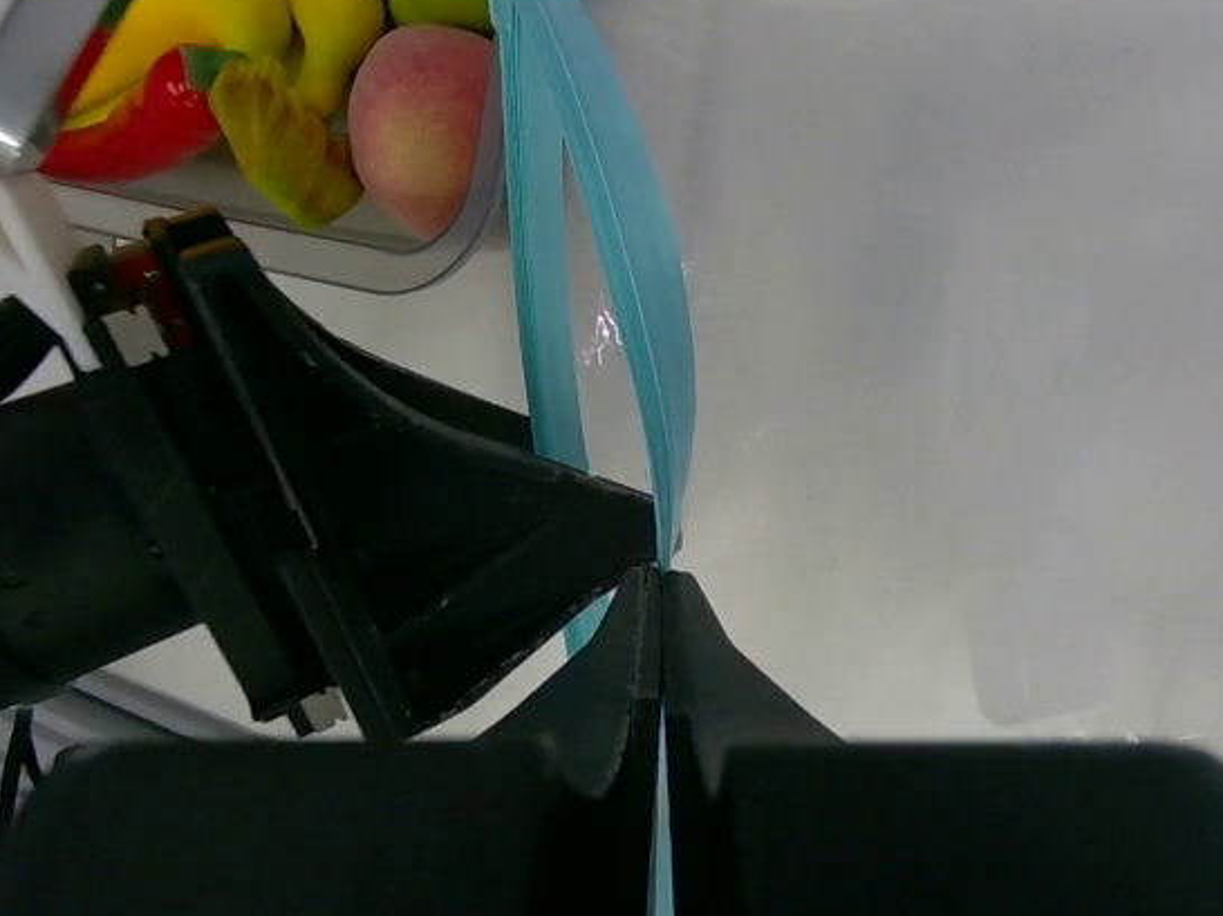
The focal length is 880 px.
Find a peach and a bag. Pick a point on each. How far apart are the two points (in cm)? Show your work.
Peach: pixel (422, 86), depth ~ 29.1 cm
Bag: pixel (1004, 388), depth ~ 30.3 cm
Difference in the image plane ~ 22.2 cm
Depth difference = 30.3 - 29.1 = 1.2 cm
Distance = sqrt(difference in the image plane**2 + depth difference**2) = sqrt(22.2**2 + 1.2**2) = 22.2 cm
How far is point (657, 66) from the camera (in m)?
0.335
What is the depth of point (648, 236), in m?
0.171
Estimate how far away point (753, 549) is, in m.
0.343
